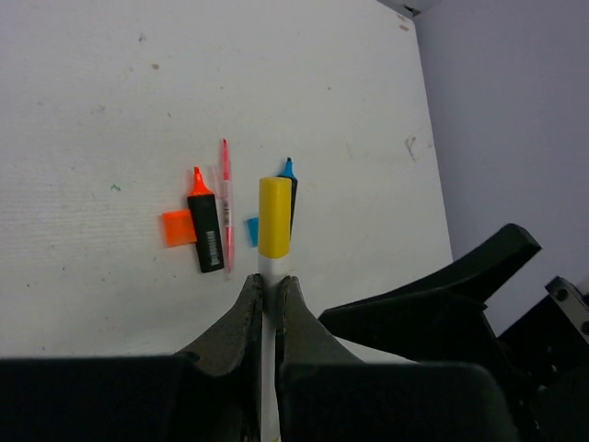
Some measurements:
Question: Longest visible extent of the yellowish pen cap near (272, 237)? Roughly is fine. Use a full sentence.
Answer: The true length of the yellowish pen cap near (272, 237), not its pixel size, is 30 millimetres.

Question: Work out how far the orange cap near (179, 227) is from the camera's viewpoint. Roughly is fine. Use a full sentence.
Answer: By my estimate, the orange cap near (179, 227) is 324 millimetres from the camera.

Question: Checking: how far is the thin pink pen from my camera right now? Roughly is fine. Use a full sentence.
Answer: Seen from the camera, the thin pink pen lies at a depth of 366 millimetres.

Question: Tell me how wide the yellowish pen cap near (272, 237) is. Roughly is fine. Tell me briefly.
Answer: The yellowish pen cap near (272, 237) measures 12 millimetres across.

